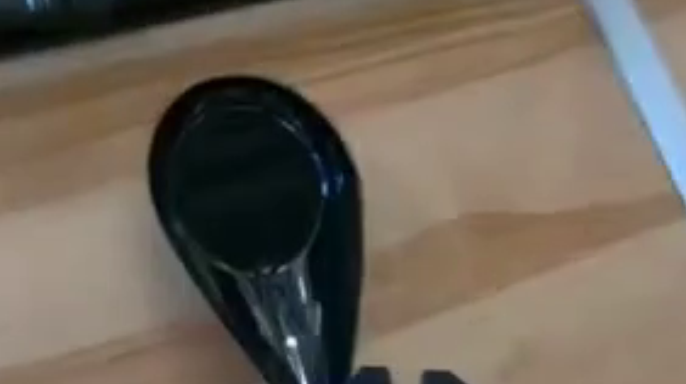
For my lab report, what is the width of the teardrop plate at (251, 215) in centimetres? Number only.
=> 5.0
Length of the teardrop plate at (251, 215) (longest side) in centimetres? Number only.
=> 7.8
The teardrop plate at (251, 215) is how far from the camera in centimetres? Number only.
=> 19.8
